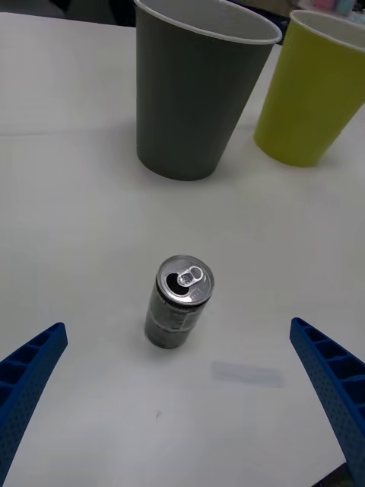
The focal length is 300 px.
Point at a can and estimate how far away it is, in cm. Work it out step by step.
Location: (179, 302)
Endpoints: (152, 290), (200, 313)
Size in the image = √((200 − 152)² + (313 − 290)²) = 53 px
Real size ≈ 4.9 cm
Depth = focal length × real size ÷ size in the image = 300 × 4.9 ÷ 53 = 27.7 cm
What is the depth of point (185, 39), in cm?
34.8
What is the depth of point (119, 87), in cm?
70.0
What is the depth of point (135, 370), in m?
0.31
